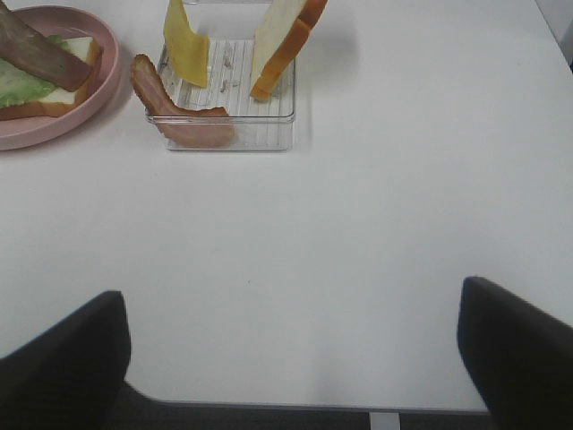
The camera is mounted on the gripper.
How far away does the spot at (271, 223) sit from the point where this was shot? Roughly is fine.
=> 385 millimetres
Please identify which of the spot at (45, 150) and the spot at (208, 242) is nearest the camera.
=> The spot at (208, 242)
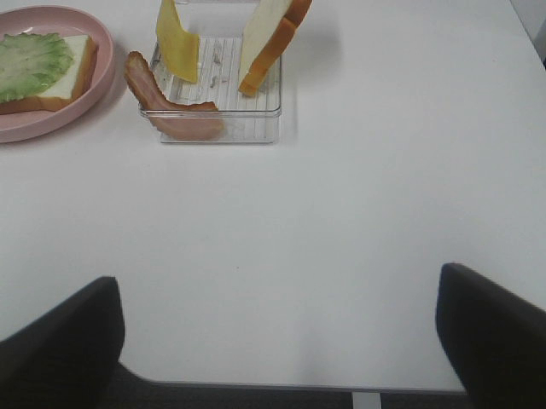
How far away does the spot at (331, 173) sit from the point where this was shot? Roughly is fine.
=> 408 millimetres
Please identify which of the spot at (466, 105) and the spot at (428, 351) is nearest the camera.
=> The spot at (428, 351)
